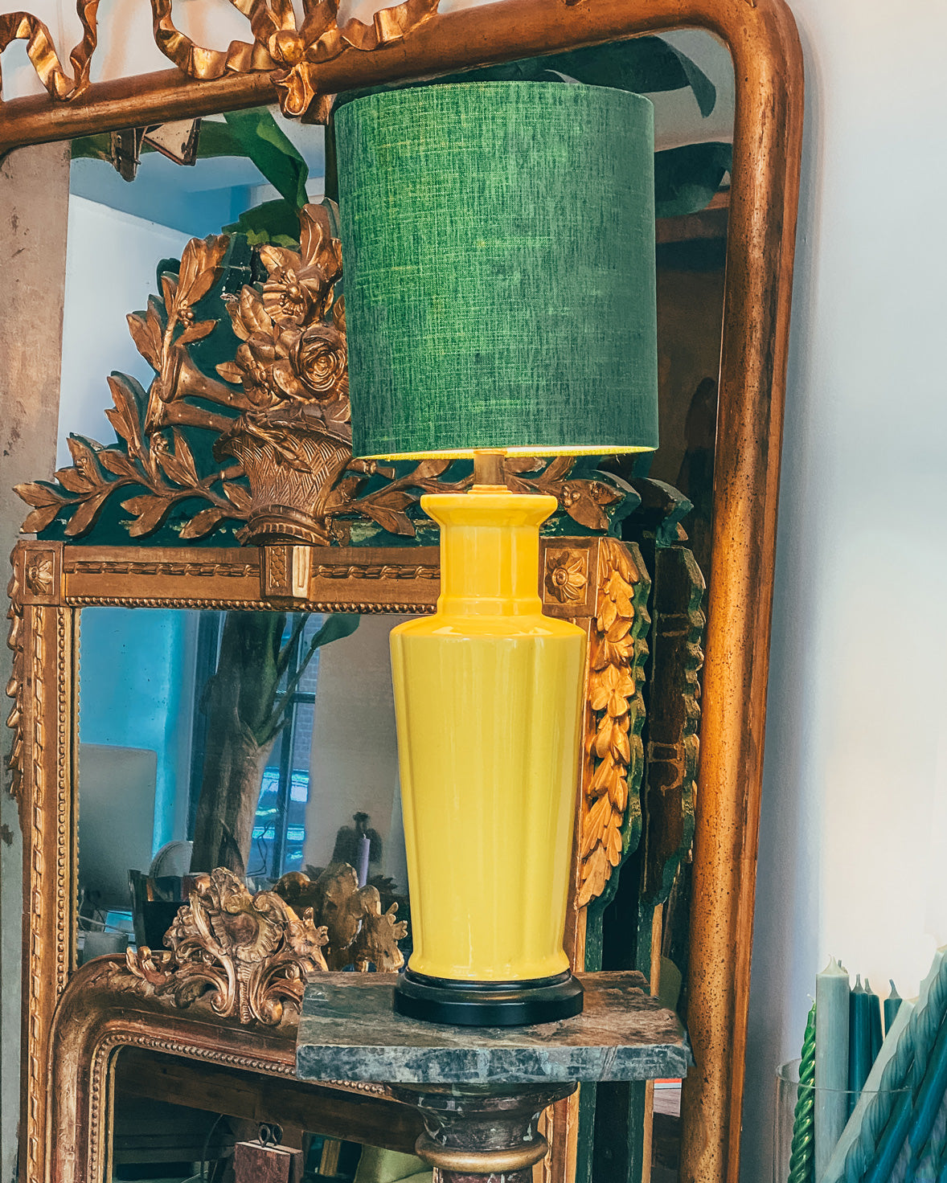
(1) How far does the taper candle @ (830, 1062) sit from pixel (468, 899) in feet? A rough figure will do. Format: JSON
Solution: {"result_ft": 1}
(2) Estimate the distance between the camera and the taper candle @ (830, 1062). In feet, please. A rough figure will do. Format: JSON
Solution: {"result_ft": 5}
(3) What's the depth to the yellow glazed ceramic lamp base @ (490, 771) in feet? A rough figure will do. Format: JSON
Solution: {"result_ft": 5}
(4) From the camera, how far is pixel (192, 10) in feet? A rough figure will do. Format: JSON
Solution: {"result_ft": 7}
(5) So how far away from us is the teal taper candle @ (858, 1041) in this picture in feet? A rough figure will do. Format: JSON
Solution: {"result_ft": 5}
(6) How far from the camera would you say pixel (468, 899) is in feet? A rough figure will do. Format: JSON
Solution: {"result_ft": 5}
(7) Can you tell if pixel (768, 496) is more than 7.2 ft away from the camera? Format: JSON
Solution: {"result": false}
